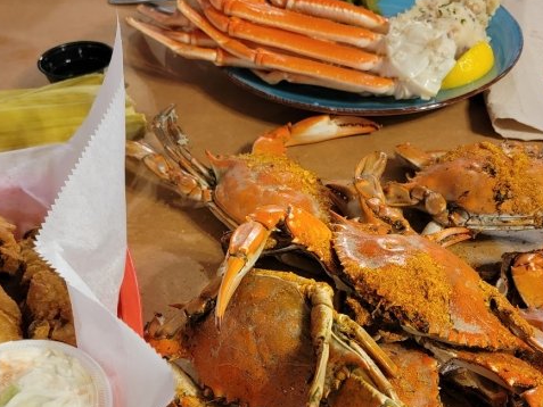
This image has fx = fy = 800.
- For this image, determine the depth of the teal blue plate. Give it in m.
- 0.634 m
